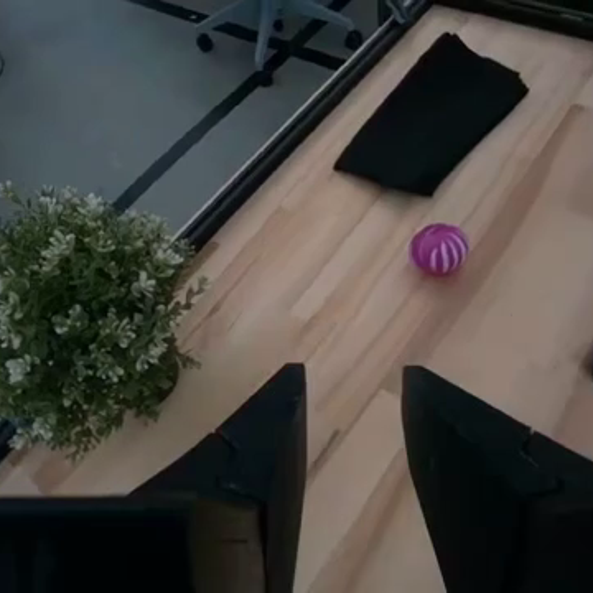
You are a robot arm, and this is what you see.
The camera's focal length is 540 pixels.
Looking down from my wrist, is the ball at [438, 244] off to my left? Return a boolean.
False
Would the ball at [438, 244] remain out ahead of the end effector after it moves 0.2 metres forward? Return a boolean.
True
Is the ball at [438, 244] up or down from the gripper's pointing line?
Down
